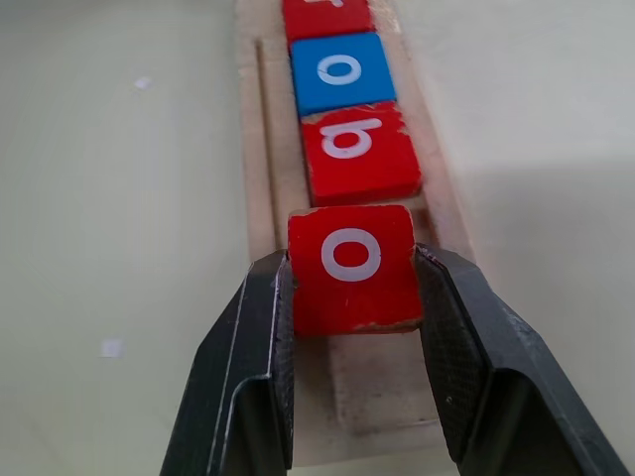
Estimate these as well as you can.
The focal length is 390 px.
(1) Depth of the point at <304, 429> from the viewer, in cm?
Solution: 9.1 cm.
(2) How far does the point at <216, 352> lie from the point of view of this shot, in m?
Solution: 0.062 m.
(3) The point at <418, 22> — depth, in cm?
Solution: 14.7 cm.
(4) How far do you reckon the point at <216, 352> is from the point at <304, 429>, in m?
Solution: 0.041 m.
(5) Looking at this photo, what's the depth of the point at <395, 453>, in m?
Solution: 0.087 m.
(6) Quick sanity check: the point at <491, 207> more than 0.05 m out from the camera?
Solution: Yep.
